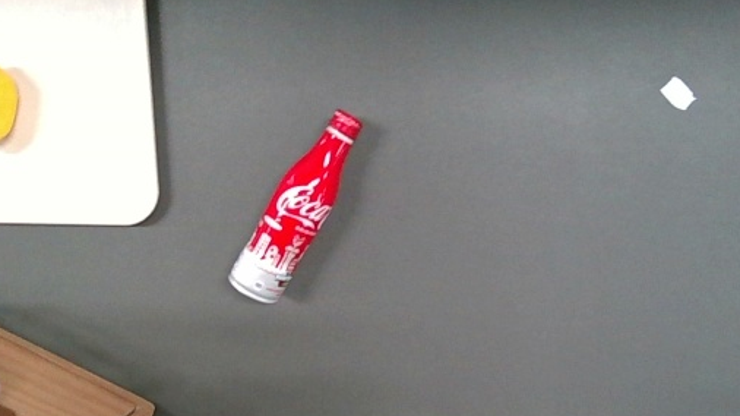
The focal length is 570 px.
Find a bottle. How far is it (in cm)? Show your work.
Position in the image: (293, 218)
Endpoints: (247, 296), (352, 116)
Apparent size = sqrt((352 - 247)**2 + (296 - 116)**2) = 208 px
Physical size ~ 18.6 cm
Depth = focal length * physical size / apparent size = 570 * 18.6 / 208 = 51.0 cm
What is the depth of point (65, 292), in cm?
57.9
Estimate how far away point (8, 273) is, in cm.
57.9
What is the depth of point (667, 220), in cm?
52.8
